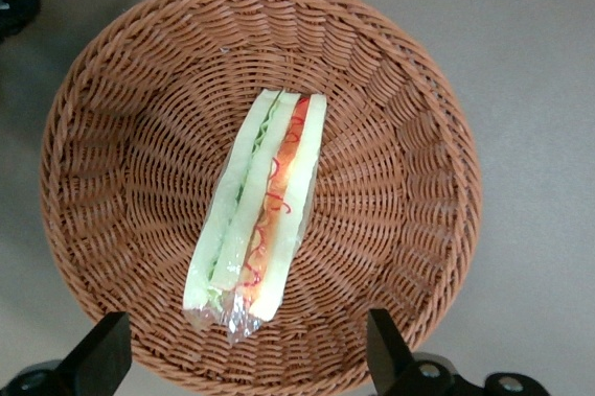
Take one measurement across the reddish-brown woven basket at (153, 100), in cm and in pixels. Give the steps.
Physical span ~ 29.1 cm
Edge pixels: (85, 309), (434, 64)
Span in pixels = sqrt((434 - 85)**2 + (309 - 64)**2) = 426 px
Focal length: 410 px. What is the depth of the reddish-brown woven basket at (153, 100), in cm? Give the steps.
Distance = focal length * physical span / span in pixels = 410 * 29.1 / 426 = 28.0 cm
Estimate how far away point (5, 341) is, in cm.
36.8
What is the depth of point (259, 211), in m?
0.224
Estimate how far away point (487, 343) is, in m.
0.334
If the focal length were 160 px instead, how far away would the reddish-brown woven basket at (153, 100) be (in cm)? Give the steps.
Distance = focal length * physical span / span in pixels = 160 * 29.1 / 426 = 10.9 cm
